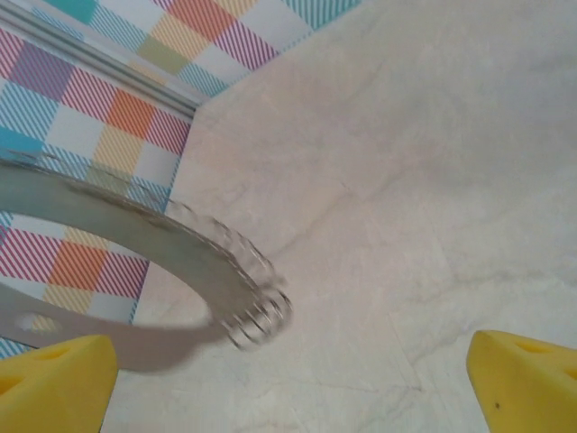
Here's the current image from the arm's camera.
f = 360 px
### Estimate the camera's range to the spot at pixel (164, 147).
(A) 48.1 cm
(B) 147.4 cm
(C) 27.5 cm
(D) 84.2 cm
D

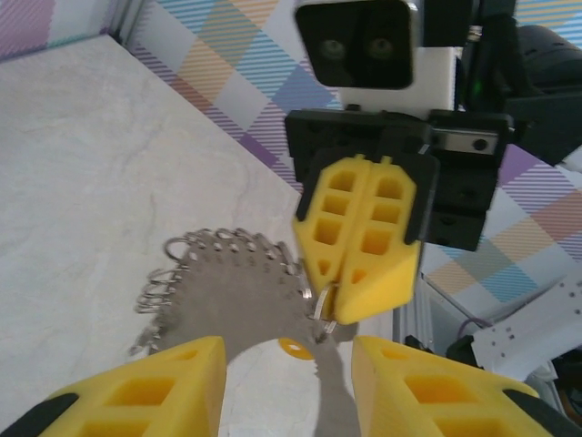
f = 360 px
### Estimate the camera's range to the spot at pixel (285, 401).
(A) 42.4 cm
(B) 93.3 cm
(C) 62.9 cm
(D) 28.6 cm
A

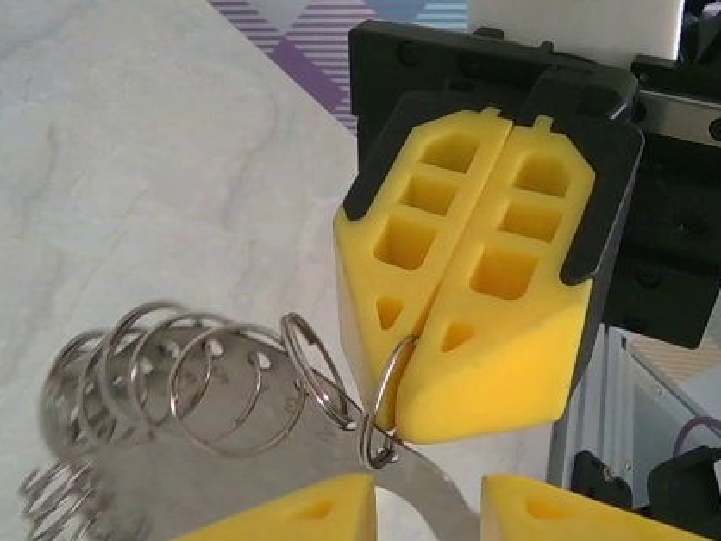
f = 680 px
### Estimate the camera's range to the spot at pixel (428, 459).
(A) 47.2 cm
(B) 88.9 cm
A

